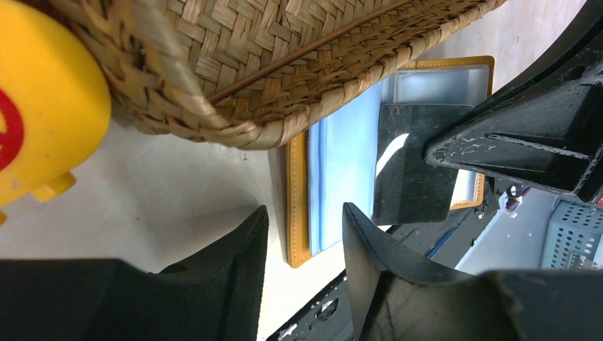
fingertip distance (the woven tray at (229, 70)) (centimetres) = 7.2
